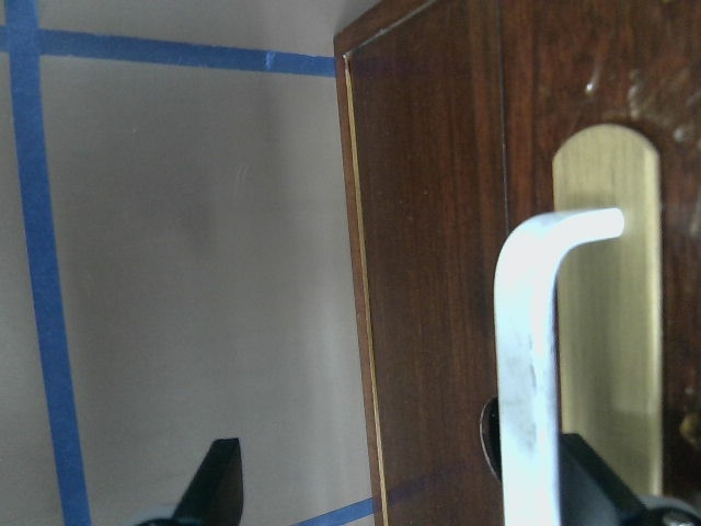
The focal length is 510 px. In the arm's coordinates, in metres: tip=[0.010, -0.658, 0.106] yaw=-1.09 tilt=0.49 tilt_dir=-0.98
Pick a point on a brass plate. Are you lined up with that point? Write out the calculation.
Brass plate: pixel (608, 329)
Going straight down, the gripper lands at: (277, 369)
Error right in the image ≈ 0.041 m
Error up in the image ≈ 0.041 m
Image right, in the arm's axes = (cos(yaw), sin(yaw)) = (cos(-1.09), sin(-1.09)) = (0.462, -0.887)
Image up, in the arm's axes = (-sin(yaw), cos(yaw)) = (0.887, 0.462)
Move = error right × image right + error up × image up = 0.041 × (0.462, -0.887) + 0.041 × (0.887, 0.462) = (0.055, -0.017) m
Target = tip + move = (0.010, -0.658) + (0.055, -0.017) = (0.065, -0.675) m
Length of the move = √(0.055² + (-0.017)²) = 0.058 m
Lined up (within 0.02 m)? 0.058 ≥ 0.02, so no
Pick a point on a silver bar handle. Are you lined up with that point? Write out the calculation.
Silver bar handle: pixel (526, 362)
Going straight down, the gripper lands at: (277, 369)
Error right in the image ≈ 0.011 m
Error up in the image ≈ 0.036 m
Image right, in the arm's axes = (cos(yaw), sin(yaw)) = (cos(-1.09), sin(-1.09)) = (0.462, -0.887)
Image up, in the arm's axes = (-sin(yaw), cos(yaw)) = (0.887, 0.462)
Move = error right × image right + error up × image up = 0.011 × (0.462, -0.887) + 0.036 × (0.887, 0.462) = (0.037, 0.007) m
Target = tip + move = (0.010, -0.658) + (0.037, 0.007) = (0.047, -0.651) m
Length of the move = √(0.037² + 0.007²) = 0.038 m
Lined up (within 0.02 m)? 0.038 ≥ 0.02, so no
